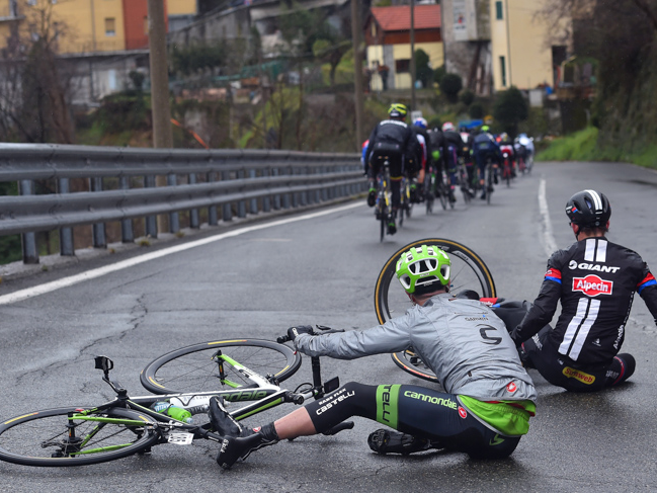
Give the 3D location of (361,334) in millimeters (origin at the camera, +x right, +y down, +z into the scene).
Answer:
(155, 410, 4492)

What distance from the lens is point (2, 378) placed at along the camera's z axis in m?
5.52

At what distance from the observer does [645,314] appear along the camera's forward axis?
25.0ft

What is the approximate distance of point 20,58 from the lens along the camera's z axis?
151ft

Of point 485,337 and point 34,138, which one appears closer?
point 485,337

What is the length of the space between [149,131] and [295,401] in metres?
69.7

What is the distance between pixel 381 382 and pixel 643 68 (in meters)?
49.5

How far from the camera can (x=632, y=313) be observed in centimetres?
772

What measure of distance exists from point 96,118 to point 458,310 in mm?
70160

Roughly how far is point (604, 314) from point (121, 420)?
2.64 meters

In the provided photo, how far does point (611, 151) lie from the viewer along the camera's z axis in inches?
2151

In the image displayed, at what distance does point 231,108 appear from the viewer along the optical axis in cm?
7347

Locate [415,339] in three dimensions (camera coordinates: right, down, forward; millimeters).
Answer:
(404, 432, 4479)

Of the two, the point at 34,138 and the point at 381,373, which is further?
the point at 34,138

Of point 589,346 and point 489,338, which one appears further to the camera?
point 589,346

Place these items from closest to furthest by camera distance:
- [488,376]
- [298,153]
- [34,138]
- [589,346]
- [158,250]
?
[488,376] → [589,346] → [158,250] → [298,153] → [34,138]

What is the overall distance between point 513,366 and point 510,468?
447mm

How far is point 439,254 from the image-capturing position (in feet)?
15.4

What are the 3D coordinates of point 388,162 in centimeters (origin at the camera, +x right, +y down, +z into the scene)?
(84, -118, 1361)

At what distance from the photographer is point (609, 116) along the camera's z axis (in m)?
57.4

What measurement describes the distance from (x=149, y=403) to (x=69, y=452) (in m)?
0.46

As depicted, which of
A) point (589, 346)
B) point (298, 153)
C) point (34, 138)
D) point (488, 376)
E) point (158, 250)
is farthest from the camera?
point (34, 138)

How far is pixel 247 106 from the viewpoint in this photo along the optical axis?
245 feet
